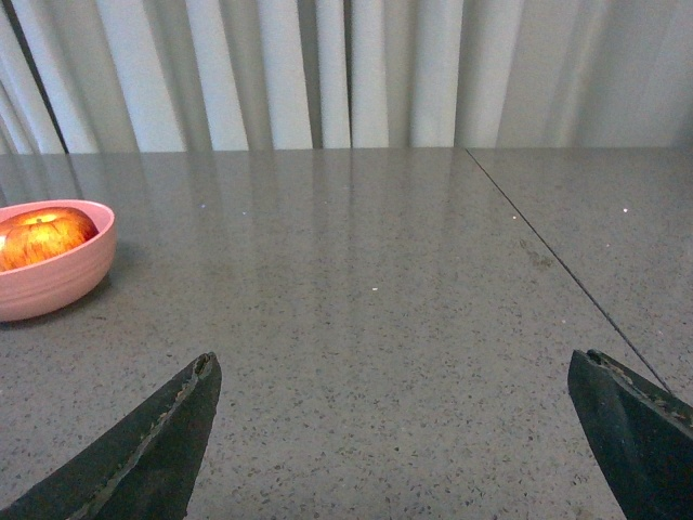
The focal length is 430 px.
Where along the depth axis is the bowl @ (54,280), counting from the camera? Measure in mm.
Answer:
Approximately 284 millimeters
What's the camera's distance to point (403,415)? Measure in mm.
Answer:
Approximately 238 millimeters
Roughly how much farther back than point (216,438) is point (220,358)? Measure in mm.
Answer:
Approximately 53 millimeters
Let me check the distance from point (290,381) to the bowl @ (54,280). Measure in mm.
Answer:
Approximately 173 millimeters
